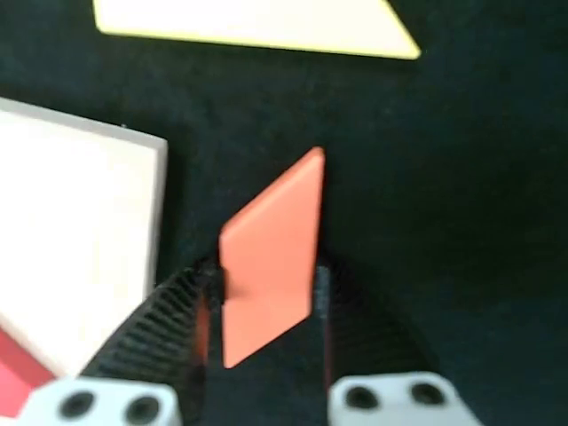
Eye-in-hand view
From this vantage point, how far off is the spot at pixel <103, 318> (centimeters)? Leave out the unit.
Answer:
13.3
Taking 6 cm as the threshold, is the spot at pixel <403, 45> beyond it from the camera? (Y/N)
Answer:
Y
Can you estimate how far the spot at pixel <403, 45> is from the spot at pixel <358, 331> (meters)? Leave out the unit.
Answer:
0.065
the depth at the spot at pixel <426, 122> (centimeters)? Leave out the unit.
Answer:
10.2
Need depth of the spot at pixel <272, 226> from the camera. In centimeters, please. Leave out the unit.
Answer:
11.3
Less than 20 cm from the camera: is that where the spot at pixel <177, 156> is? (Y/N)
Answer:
Y
